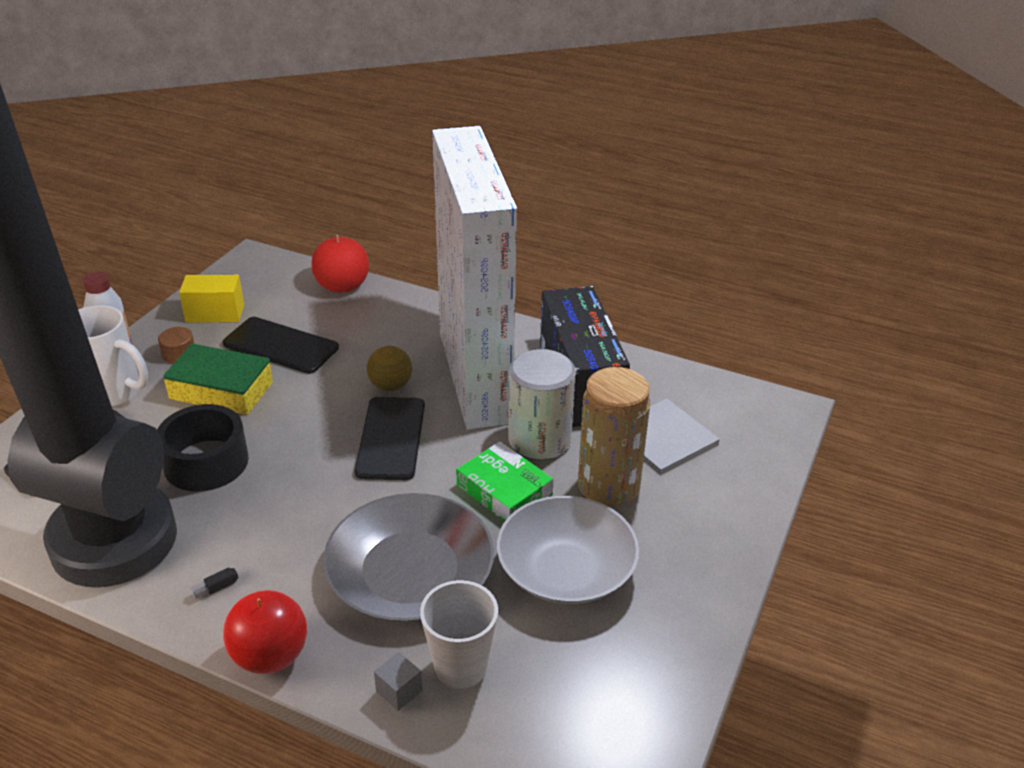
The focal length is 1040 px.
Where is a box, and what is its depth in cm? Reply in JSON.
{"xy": [475, 272], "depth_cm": 111.4}
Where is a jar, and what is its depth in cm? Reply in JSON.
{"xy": [613, 435], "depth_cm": 107.9}
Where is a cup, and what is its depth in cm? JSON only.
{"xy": [459, 621], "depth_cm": 97.8}
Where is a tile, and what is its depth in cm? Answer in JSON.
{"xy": [674, 437], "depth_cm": 122.8}
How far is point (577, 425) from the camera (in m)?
1.253
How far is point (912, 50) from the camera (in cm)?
391.7
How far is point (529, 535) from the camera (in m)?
1.095
